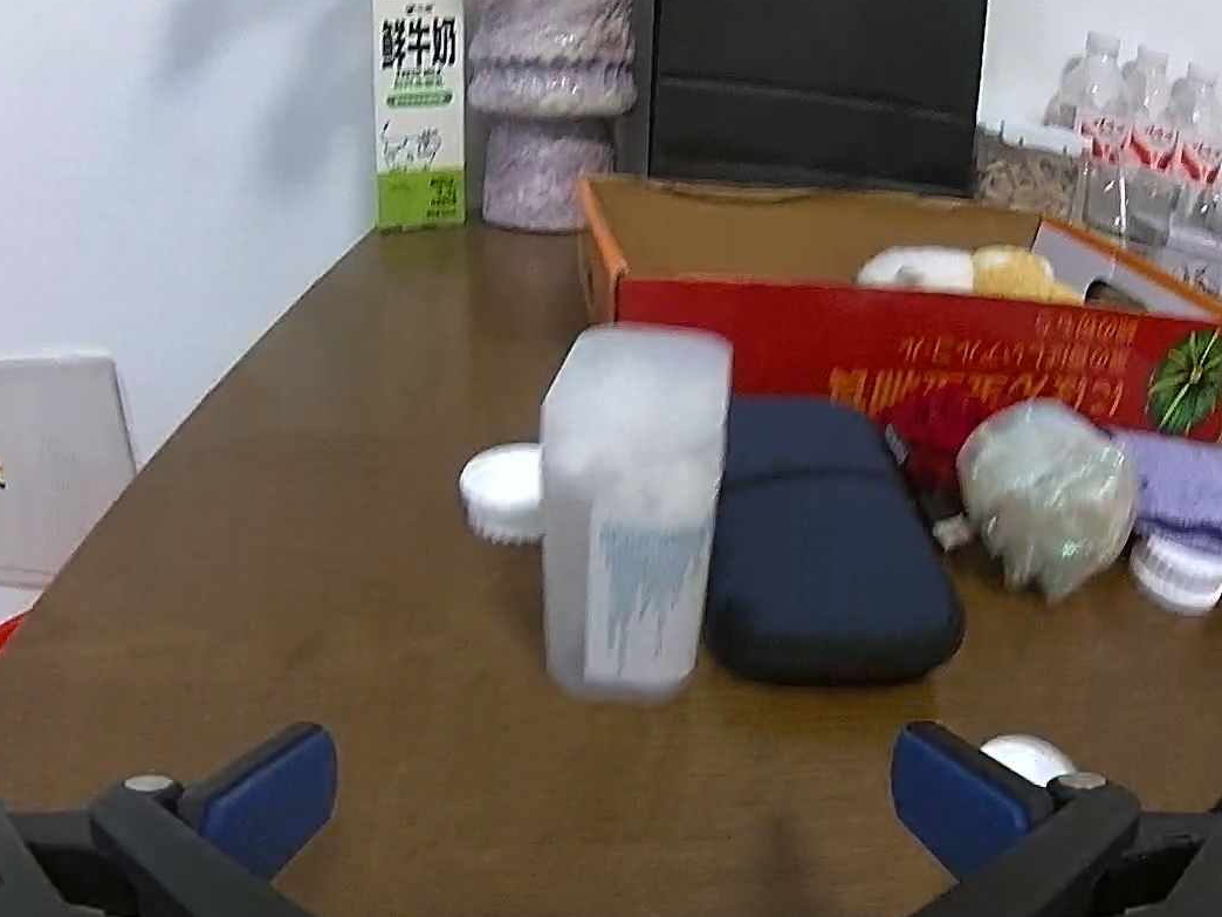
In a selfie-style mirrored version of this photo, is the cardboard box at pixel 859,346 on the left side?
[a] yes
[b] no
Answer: a
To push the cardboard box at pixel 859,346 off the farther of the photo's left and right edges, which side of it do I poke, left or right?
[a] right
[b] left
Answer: a
